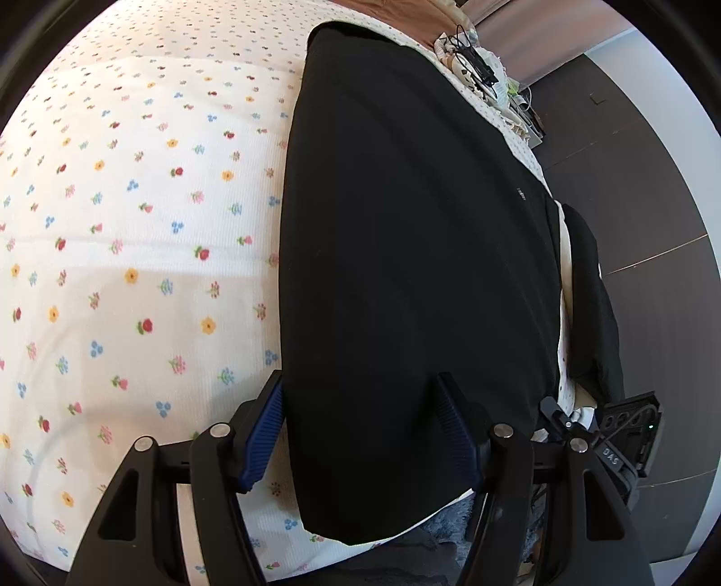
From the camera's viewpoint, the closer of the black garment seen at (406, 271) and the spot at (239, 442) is the spot at (239, 442).
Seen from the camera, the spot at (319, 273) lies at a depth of 124 millimeters.
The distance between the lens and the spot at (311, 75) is 173 millimeters.
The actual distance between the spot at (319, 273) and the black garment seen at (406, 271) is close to 49 millimeters.
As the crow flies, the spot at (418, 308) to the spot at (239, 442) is 108 millimeters.
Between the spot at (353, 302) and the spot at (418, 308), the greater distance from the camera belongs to the spot at (418, 308).
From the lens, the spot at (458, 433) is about 82 millimeters away.
